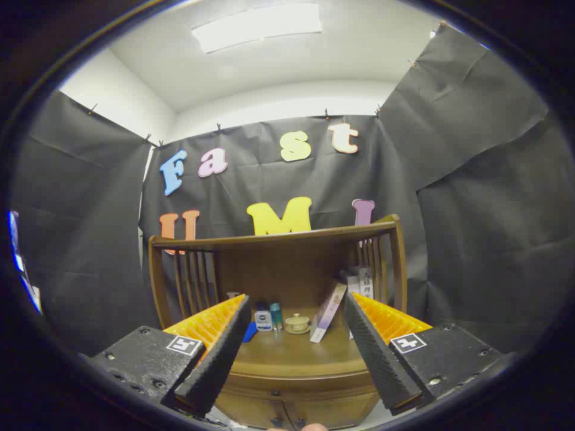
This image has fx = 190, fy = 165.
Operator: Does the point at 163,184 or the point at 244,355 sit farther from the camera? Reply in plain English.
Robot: I'd go with the point at 163,184.
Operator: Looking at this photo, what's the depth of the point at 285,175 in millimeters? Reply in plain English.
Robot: Close to 1134 millimetres.
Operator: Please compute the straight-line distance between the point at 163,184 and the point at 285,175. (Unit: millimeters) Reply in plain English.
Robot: 887 millimetres or so.
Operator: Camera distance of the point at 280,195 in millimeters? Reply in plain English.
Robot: I'd estimate 1098 millimetres.
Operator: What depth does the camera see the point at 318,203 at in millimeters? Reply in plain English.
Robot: Estimated at 1059 millimetres.
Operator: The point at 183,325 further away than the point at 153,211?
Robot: no
